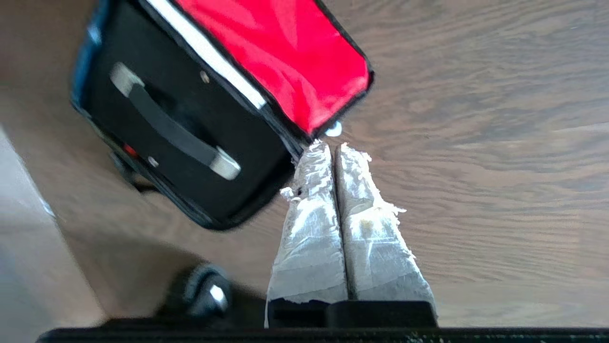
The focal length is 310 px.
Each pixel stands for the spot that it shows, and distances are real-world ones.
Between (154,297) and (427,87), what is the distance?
773 millimetres

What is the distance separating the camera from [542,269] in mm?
515

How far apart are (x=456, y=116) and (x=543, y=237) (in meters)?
0.254

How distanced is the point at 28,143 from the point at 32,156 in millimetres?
31

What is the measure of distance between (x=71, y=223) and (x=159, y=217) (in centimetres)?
25.6

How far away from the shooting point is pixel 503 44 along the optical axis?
40.7 centimetres

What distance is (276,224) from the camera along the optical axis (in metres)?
0.598

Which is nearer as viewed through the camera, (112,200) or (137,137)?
(137,137)

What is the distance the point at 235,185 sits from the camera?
0.410 meters

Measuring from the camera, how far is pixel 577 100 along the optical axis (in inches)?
16.27

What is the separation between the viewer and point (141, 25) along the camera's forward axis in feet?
1.191

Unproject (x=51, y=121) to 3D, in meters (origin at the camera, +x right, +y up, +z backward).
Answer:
(-0.530, 0.106, -0.637)

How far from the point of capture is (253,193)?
40.8cm

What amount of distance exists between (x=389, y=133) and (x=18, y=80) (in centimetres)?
74.0

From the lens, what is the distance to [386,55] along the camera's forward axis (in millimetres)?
444

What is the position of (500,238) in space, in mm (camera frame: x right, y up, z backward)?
(330, -111, -512)

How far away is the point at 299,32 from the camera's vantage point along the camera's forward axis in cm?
41.2

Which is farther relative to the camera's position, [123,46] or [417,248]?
[417,248]

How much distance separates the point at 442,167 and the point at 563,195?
0.185 m

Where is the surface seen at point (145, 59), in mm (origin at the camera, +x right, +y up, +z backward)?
(-196, 139, -376)

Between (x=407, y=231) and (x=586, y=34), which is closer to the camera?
(x=586, y=34)
